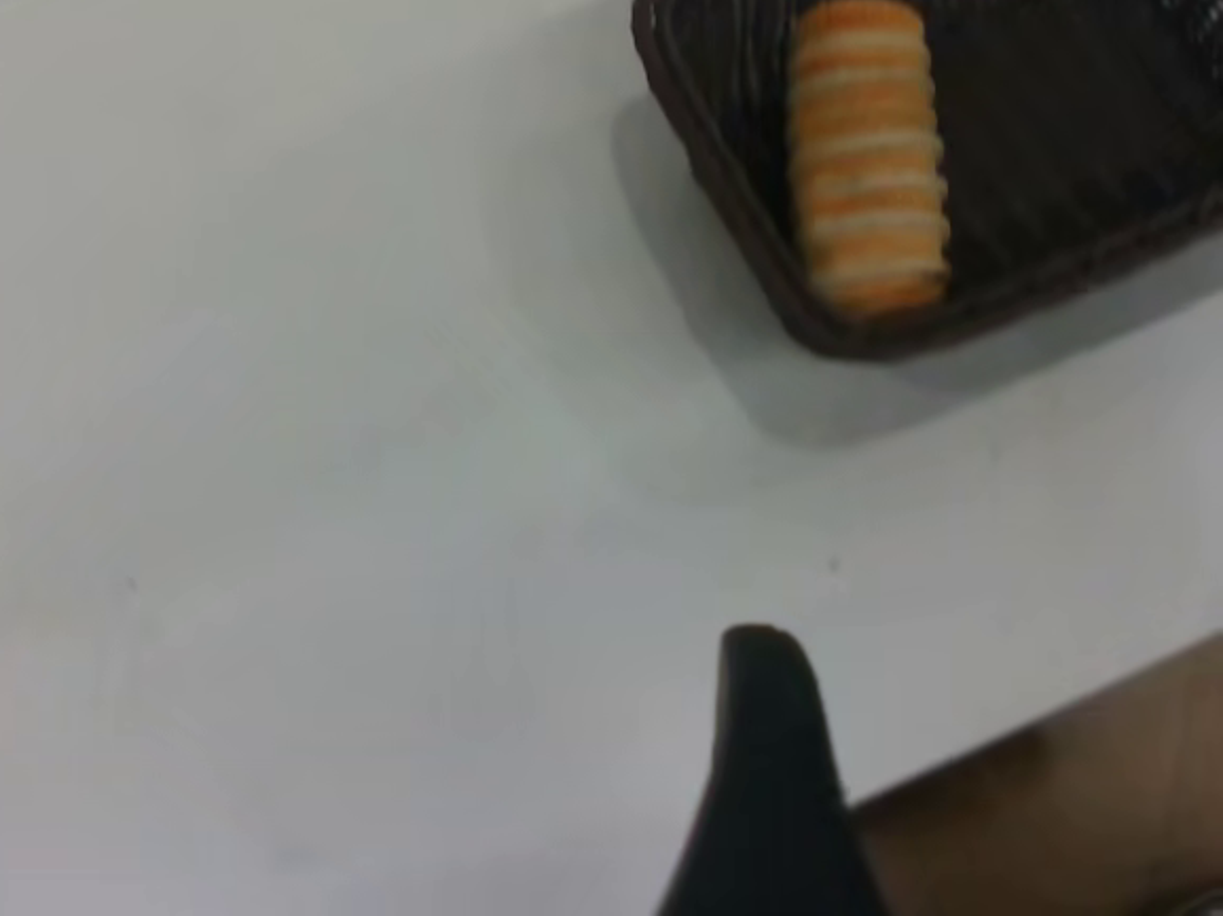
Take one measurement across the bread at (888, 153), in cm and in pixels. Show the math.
Real span ~ 6.3 cm
Opposite edges: (793, 162), (943, 148)
Span in the image = sqrt((943 - 793)**2 + (162 - 148)**2) = 151 px
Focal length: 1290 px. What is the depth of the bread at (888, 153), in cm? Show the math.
Distance = focal length * real span / span in the image = 1290 * 6.3 / 151 = 53.8 cm
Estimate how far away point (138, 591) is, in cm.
54.7
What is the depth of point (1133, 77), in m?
0.610
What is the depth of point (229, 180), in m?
0.615
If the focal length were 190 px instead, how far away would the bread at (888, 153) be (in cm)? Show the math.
Distance = focal length * real span / span in the image = 190 * 6.3 / 151 = 7.9 cm
